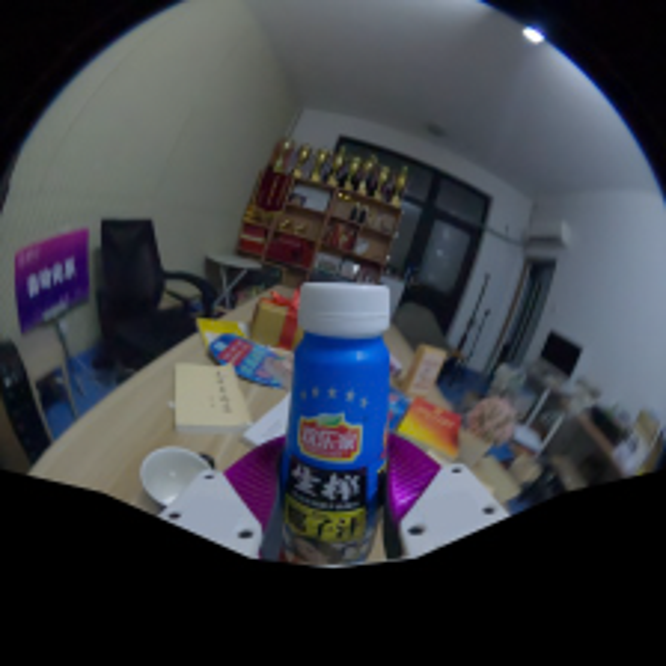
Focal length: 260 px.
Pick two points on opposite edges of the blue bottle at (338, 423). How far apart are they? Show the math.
Physical size ≈ 3.6 cm
Opposite edges: (289, 418), (384, 429)
Size in pixels = √((384 - 289)² + (429 - 418)²) = 96 px
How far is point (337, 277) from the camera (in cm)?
234.8
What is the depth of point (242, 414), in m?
0.421
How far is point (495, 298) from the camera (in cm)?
343.5
